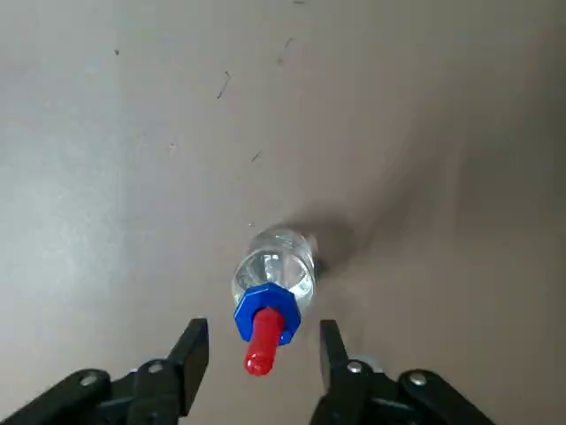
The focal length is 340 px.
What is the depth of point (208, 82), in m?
0.263
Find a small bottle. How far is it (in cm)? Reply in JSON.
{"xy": [274, 278], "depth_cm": 20.6}
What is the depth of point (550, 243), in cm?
27.7
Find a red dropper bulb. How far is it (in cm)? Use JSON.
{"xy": [268, 320], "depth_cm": 17.2}
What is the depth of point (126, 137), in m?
0.273
